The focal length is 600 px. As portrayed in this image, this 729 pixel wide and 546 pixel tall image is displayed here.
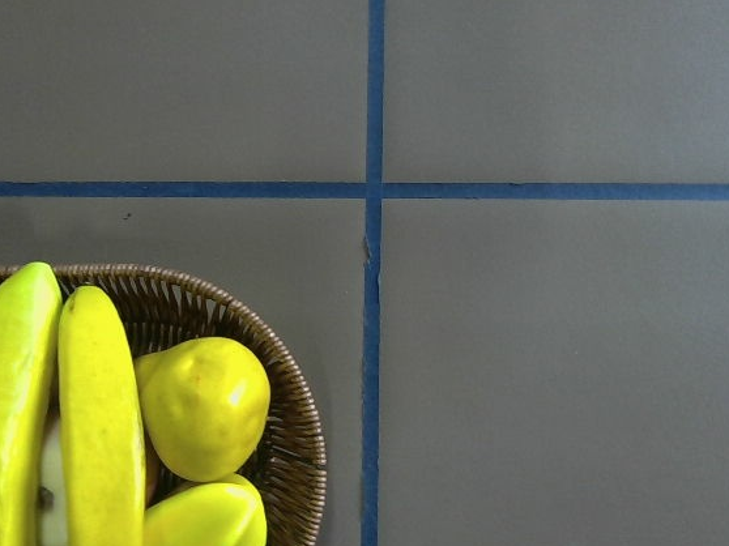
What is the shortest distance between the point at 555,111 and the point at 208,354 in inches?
10.05

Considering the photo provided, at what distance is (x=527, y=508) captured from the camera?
37.4 cm

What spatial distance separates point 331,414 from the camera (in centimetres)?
37.9

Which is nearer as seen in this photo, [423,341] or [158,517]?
[158,517]

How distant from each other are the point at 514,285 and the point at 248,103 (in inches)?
8.03

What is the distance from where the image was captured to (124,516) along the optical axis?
28.3cm

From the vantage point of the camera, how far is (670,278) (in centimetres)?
37.5

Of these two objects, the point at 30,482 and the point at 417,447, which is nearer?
the point at 30,482

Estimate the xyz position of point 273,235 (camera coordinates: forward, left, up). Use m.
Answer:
(0.383, 0.058, 0.024)

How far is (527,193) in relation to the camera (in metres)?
0.38

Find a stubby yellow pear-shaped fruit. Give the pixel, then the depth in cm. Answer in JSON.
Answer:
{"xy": [201, 405], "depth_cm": 30.0}

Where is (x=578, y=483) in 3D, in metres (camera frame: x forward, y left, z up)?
(0.374, -0.131, -0.129)

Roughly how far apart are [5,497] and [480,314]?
273 millimetres

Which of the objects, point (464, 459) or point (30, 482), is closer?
point (30, 482)

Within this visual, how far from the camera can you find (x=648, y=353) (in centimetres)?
37.4

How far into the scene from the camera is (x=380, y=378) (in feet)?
1.24

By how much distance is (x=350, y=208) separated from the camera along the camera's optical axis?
38.2cm

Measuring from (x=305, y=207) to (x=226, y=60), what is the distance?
0.11 meters
